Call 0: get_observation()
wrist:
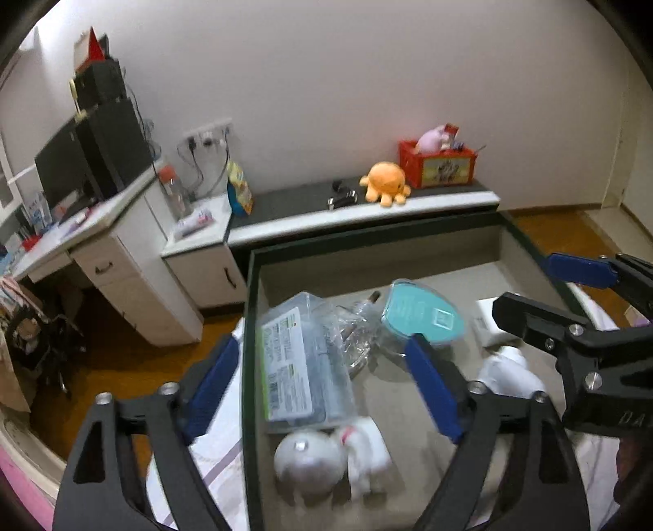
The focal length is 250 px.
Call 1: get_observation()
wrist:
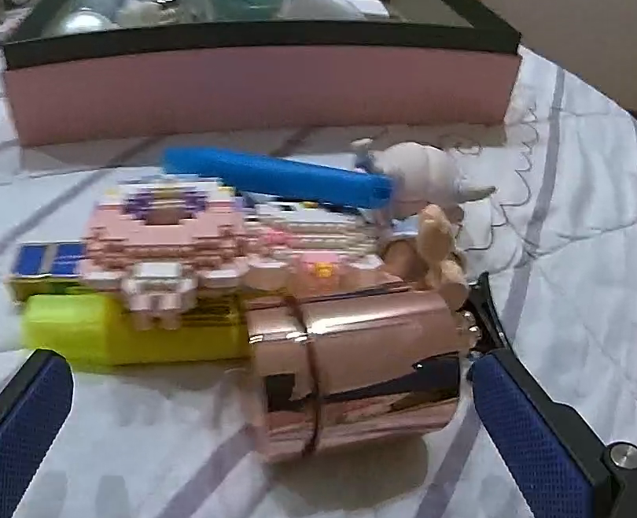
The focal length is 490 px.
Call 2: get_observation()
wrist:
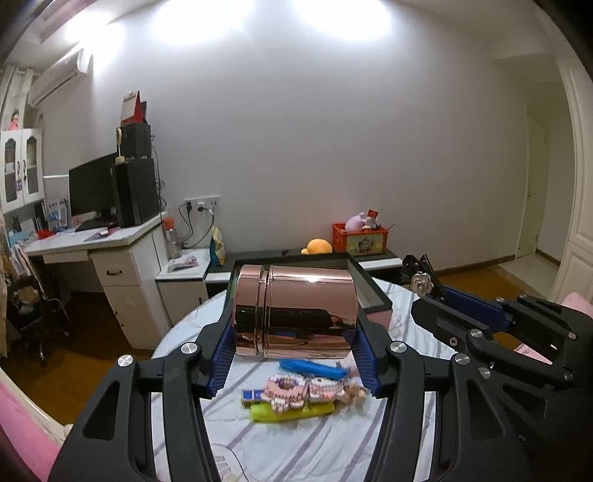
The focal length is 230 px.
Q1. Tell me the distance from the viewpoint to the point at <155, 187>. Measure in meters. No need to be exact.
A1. That's 1.22m.

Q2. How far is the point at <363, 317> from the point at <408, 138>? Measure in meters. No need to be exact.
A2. roughly 1.73m

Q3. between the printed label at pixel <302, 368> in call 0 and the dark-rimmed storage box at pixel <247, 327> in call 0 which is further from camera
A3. I'd go with the dark-rimmed storage box.

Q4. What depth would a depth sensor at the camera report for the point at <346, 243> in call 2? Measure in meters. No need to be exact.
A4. Somewhere near 1.36m.

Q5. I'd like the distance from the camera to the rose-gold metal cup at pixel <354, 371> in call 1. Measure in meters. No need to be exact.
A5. 0.11m, roughly.

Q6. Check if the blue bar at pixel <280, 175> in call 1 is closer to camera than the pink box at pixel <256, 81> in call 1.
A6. yes

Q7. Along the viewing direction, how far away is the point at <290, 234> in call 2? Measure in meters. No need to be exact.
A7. Around 1.53m.

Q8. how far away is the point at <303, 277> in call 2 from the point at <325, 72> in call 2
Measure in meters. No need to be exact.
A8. About 1.58m.

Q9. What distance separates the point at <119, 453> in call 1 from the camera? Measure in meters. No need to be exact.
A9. I'd say 0.12m.

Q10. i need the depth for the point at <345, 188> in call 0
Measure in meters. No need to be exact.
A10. Around 1.02m.

